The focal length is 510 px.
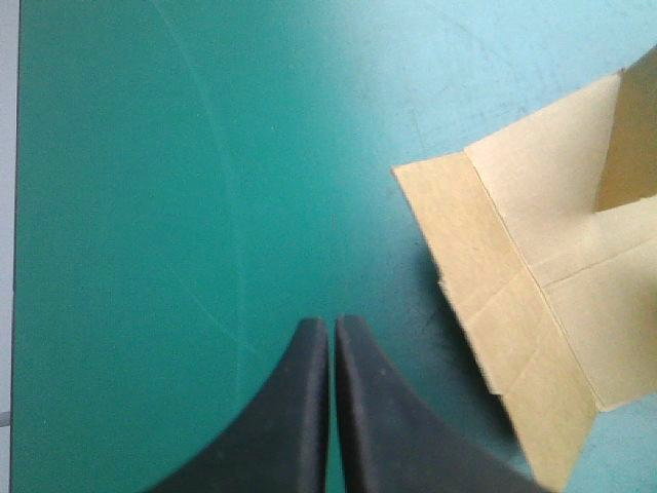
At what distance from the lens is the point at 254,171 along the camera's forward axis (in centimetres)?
39.6

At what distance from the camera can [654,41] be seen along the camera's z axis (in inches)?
13.87

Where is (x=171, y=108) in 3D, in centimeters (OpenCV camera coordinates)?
(-12.8, -9.6, 43.1)

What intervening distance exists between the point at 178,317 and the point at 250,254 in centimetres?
7.1

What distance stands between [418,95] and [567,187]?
0.126 meters

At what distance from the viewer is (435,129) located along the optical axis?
0.372 metres

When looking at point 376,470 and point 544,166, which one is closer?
point 376,470

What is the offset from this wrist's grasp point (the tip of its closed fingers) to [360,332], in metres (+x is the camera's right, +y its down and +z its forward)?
(0.006, -0.008, -0.013)

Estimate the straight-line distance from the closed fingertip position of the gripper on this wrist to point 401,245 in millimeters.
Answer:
241

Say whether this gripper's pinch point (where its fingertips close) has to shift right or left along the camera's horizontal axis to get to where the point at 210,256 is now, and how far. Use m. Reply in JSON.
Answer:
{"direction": "left", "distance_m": 0.087}

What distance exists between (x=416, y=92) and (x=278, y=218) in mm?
140

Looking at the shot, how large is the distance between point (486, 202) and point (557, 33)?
0.488 ft

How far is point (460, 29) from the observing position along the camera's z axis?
0.390 meters

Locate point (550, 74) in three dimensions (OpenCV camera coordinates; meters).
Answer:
(0.161, -0.104, 0.363)

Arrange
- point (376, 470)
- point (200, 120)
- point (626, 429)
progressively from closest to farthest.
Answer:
point (376, 470), point (626, 429), point (200, 120)

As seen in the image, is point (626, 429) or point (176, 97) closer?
point (626, 429)

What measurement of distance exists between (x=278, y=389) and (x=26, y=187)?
439 mm

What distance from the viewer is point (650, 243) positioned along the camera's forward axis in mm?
313

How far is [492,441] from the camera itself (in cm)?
31.2

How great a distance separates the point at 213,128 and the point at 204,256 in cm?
10.6

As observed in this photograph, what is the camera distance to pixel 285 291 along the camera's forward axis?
36.4 centimetres

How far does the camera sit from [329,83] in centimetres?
40.3

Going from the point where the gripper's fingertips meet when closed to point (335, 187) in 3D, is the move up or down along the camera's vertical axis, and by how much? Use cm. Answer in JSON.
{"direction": "up", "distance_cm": 5.7}

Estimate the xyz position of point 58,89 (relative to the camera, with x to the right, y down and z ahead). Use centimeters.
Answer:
(-24.1, -11.9, 46.5)

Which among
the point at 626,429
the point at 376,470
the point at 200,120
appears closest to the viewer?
the point at 376,470

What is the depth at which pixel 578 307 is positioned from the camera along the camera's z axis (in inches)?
12.33
